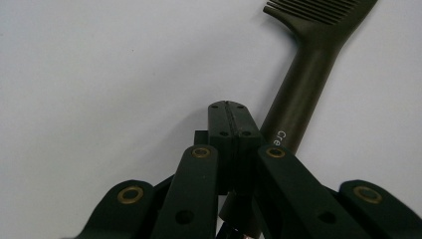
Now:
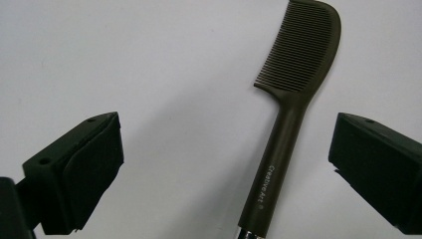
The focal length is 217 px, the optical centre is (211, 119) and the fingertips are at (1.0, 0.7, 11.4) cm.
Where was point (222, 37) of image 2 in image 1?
out of view
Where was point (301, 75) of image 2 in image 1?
[335, 2]
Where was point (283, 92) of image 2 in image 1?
[307, 23]
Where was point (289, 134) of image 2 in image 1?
[312, 85]
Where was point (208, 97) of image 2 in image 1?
[194, 23]
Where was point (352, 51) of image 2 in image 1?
out of view
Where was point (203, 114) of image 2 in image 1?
[184, 48]
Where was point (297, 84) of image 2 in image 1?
[329, 14]
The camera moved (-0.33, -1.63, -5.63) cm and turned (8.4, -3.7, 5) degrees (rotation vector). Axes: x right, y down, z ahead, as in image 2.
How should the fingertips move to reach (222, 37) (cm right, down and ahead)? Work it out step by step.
In image 1: out of view, so can't triangulate
Depth by eye ≈ 20.5 cm
Right of the camera = (x - centre x) × depth / focal length = (222 - 211) × 20.5 / 217 = 1.0 cm
Down from the camera = (y - centre y) × depth / focal length = (37 - 119) × 20.5 / 217 = -7.7 cm
From the fingertips = (right, down, depth) - fingertips = (1.0, -7.7, 20.5) - (1.0, 0.7, 11.4) = (0.0, -8.4, 9.1) cm
Between the fingers? no
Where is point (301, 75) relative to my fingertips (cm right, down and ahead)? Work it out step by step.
In image 1: (335, 2)
Lens distortion: small
With the camera's turn undone = (335, 2) rotated by (-8.4, 3.7, -5) degrees = (336, 27)
Shift in y = 27 - 75 = -48 px
Pixels from centre = 27 - 119 = -92 px
Depth = (focal length × move down - pixels from centre × move ahead) / shift = (217 × (-1.63) - (-92) × (-5.63)) / (-48) = (-353.71 - 517.96) / (-48) = -871.67 / (-48) = 18.2 cm
Right of the camera = (x - centre x) × depth / focal length = (301 - 211) × 18.2 / 217 = 7.5 cm
Down from the camera = (y - centre y) × depth / focal length = (75 - 119) × 18.2 / 217 = -3.7 cm
From the fingertips = (right, down, depth) - fingertips = (7.5, -3.7, 18.2) - (1.0, 0.7, 11.4) = (6.5, -4.4, 6.8) cm
Between the fingers? no
